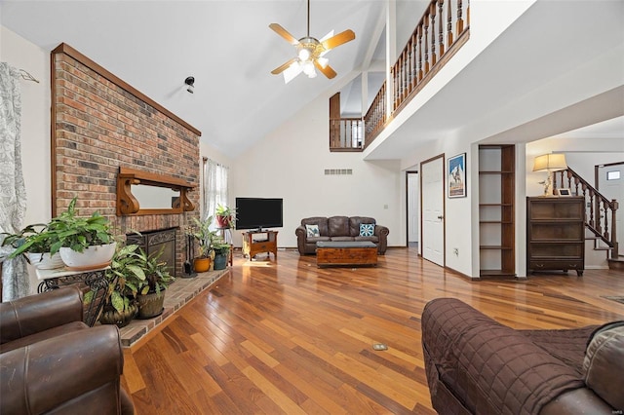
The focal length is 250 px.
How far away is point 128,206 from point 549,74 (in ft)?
13.8

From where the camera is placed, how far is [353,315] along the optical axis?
2.57 meters

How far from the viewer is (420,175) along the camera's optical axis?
5.48m

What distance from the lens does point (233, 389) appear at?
152 cm

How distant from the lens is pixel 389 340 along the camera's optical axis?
81.4 inches

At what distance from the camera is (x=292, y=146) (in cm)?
672

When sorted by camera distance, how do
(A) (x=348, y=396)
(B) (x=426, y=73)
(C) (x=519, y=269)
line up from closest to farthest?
(A) (x=348, y=396), (B) (x=426, y=73), (C) (x=519, y=269)

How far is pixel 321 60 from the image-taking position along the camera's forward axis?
3250 mm

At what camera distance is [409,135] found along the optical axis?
14.1 ft

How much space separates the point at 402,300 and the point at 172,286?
114 inches

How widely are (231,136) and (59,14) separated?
350 cm

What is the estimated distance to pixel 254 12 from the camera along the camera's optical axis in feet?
9.59

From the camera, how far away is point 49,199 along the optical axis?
1.99 m

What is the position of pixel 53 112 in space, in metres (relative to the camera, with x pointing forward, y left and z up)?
(2.00, 2.07, 0.76)

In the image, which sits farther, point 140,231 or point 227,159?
point 227,159

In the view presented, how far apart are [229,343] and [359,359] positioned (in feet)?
3.42

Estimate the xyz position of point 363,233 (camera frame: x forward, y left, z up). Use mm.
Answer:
(6008, -1230, -621)

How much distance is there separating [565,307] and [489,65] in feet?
8.79

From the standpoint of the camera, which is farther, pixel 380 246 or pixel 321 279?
pixel 380 246

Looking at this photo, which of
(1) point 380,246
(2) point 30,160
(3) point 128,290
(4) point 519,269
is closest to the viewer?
(2) point 30,160

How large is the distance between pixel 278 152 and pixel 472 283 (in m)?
5.16

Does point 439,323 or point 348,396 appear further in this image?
point 348,396

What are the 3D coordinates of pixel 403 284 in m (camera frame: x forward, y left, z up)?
(3.56, -1.30, -1.10)
